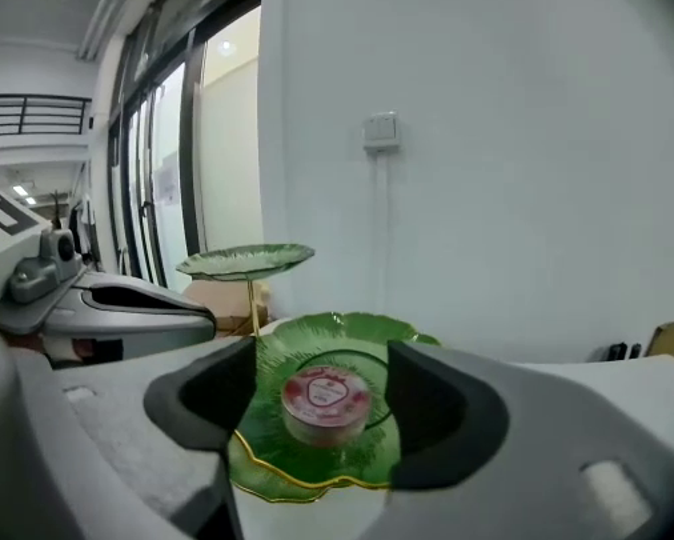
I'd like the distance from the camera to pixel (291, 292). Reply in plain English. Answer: From where the picture was taken, pixel (291, 292) is about 630 millimeters away.
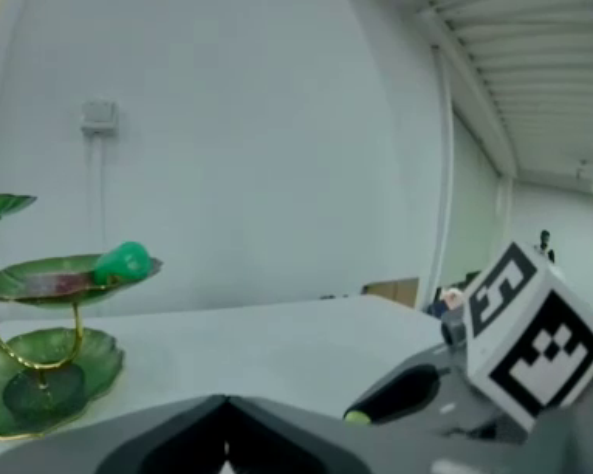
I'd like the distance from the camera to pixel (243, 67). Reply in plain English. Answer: From where the picture was taken, pixel (243, 67) is about 668 millimeters away.
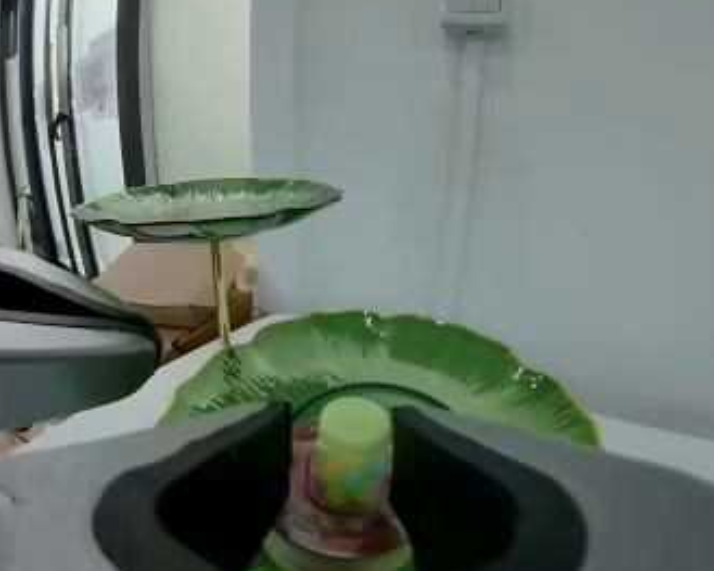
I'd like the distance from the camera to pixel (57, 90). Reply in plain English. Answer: From where the picture was taken, pixel (57, 90) is about 1243 millimeters away.
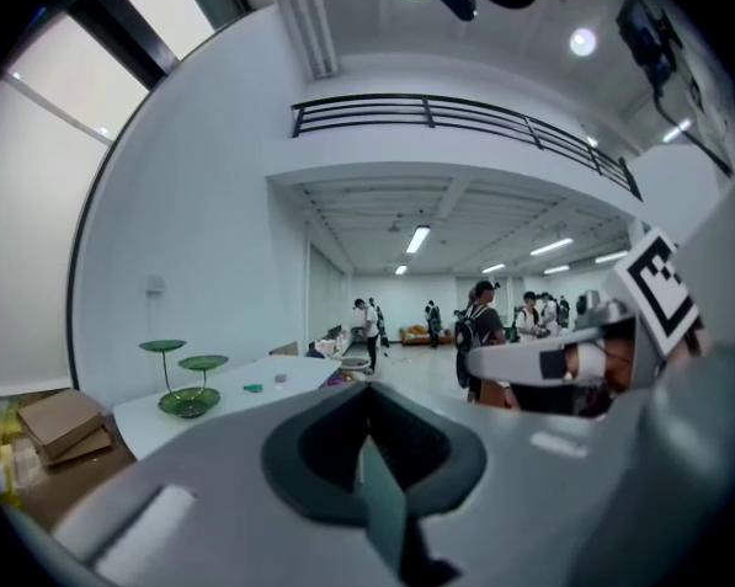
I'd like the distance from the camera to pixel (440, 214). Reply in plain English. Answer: From where the picture was taken, pixel (440, 214) is about 2608 millimeters away.
